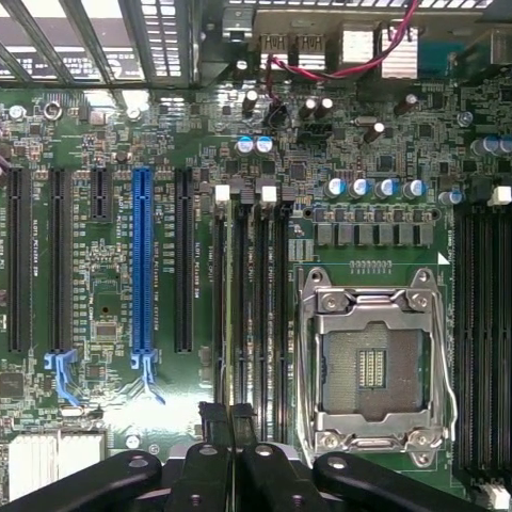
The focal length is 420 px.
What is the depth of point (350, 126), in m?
0.21
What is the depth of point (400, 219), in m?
0.21
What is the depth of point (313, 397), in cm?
21.1
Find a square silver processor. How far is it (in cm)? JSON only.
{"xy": [374, 392], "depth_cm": 21.2}
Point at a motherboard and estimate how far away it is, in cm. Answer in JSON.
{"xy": [221, 244], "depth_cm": 21.2}
